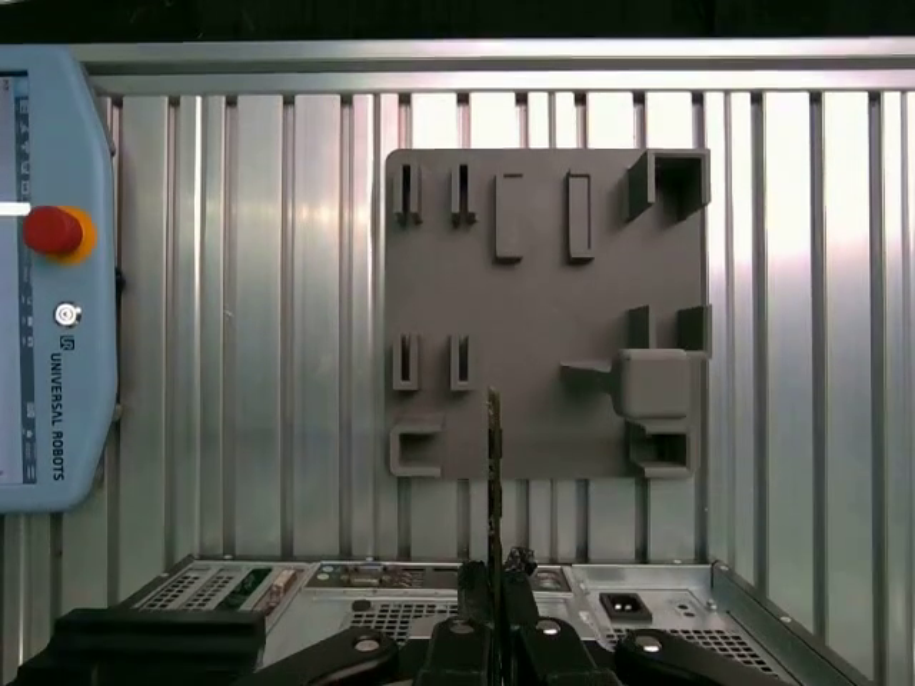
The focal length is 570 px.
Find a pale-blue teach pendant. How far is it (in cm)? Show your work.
Location: (50, 286)
Edge pixels: (58, 47), (58, 510)
Apparent size = 510 - 47 = 463 px
Physical size ~ 29.0 cm
Distance from the camera = focal length * physical size / apparent size = 570 * 29.0 / 463 = 35.7 cm
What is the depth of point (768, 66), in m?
0.381
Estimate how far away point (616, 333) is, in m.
0.370
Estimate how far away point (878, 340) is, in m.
0.374
